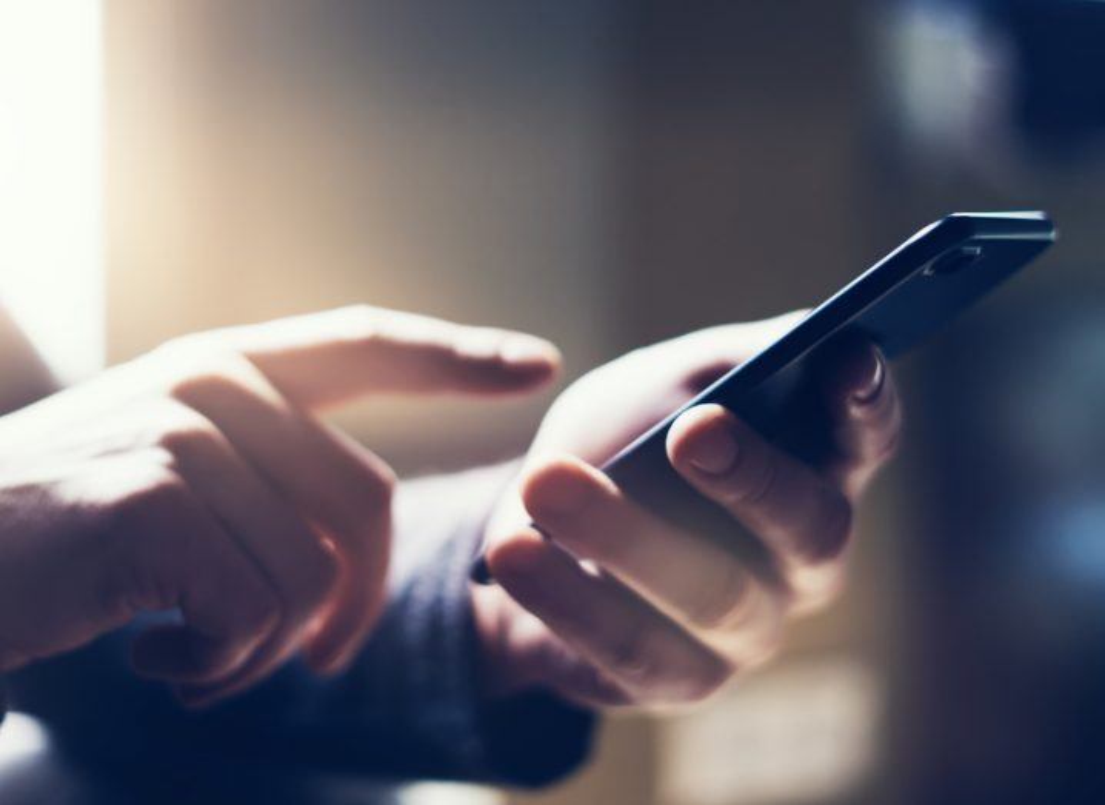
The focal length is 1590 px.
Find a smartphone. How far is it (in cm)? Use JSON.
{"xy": [851, 310], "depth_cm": 31.4}
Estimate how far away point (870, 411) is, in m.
0.345
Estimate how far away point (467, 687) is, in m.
0.417
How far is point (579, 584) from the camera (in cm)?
36.3
